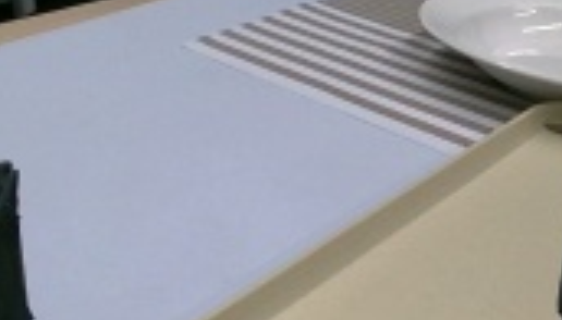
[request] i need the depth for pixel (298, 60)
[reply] 49.6cm
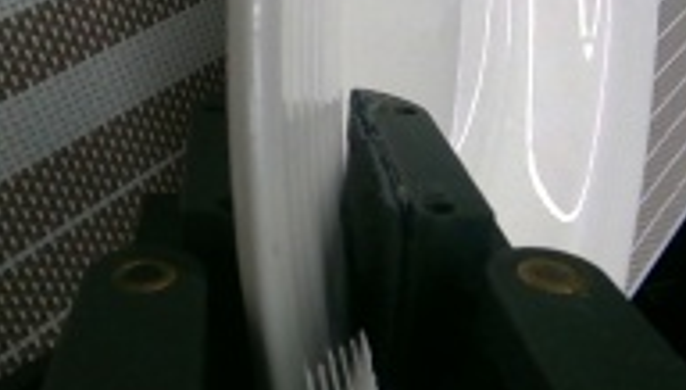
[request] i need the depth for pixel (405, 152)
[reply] 8.7cm
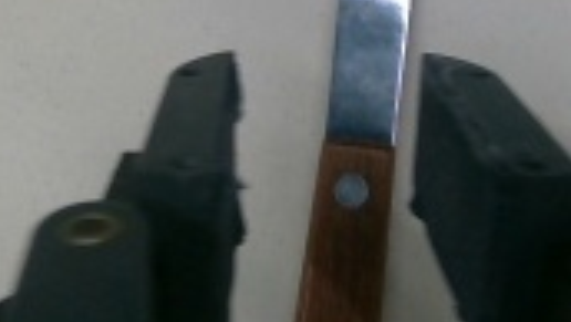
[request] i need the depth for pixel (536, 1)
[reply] 14.0cm
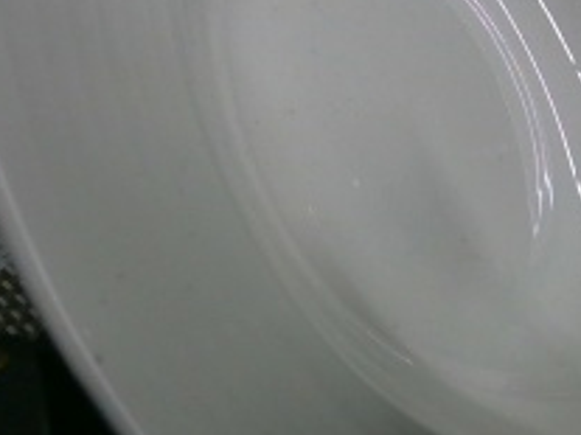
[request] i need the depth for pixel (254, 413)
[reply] 8.1cm
